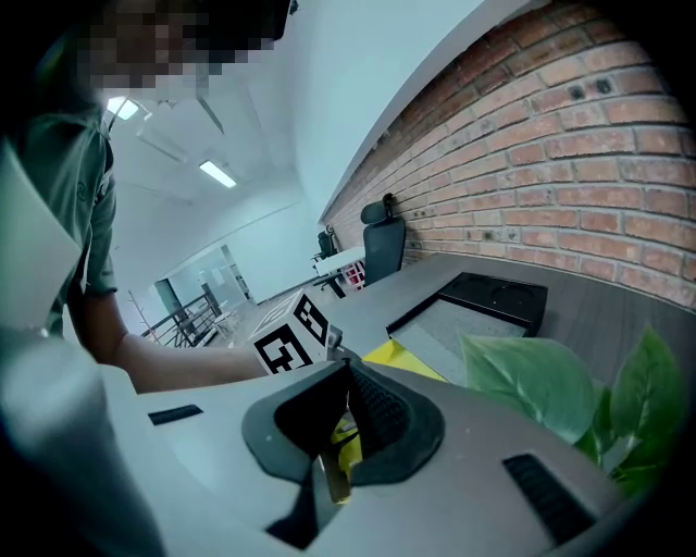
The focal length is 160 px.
[request] Does the surface at column 481, row 287 lie beyond 8.4 inches of the camera?
[reply] Yes.
[request] Now find how far the surface at column 481, row 287 is from the surface at column 404, row 316.
[reply] Roughly 6.5 inches.
[request] depth of the surface at column 454, row 143
[reply] Roughly 15.8 inches.
[request] The surface at column 404, row 316 and the surface at column 307, row 171: which of them is farther from the lens?
[reply] The surface at column 307, row 171.
[request] How far from the camera would you say the surface at column 325, row 159 is?
[reply] Roughly 48.9 inches.
